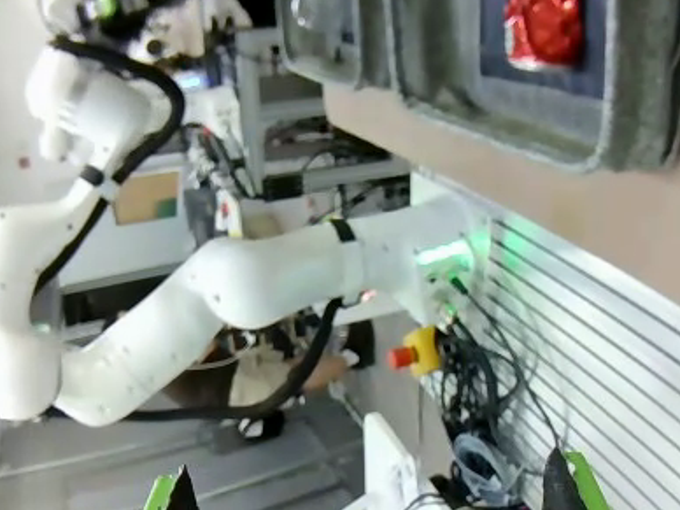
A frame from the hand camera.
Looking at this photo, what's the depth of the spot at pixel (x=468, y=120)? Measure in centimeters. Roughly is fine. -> 55cm
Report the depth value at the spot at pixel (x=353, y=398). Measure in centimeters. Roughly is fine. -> 420cm
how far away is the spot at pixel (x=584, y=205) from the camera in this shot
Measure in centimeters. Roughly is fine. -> 49cm
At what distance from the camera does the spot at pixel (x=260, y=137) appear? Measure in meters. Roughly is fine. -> 2.26m
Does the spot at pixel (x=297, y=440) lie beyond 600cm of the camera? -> no
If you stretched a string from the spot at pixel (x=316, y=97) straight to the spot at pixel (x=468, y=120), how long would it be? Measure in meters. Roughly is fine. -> 1.85m
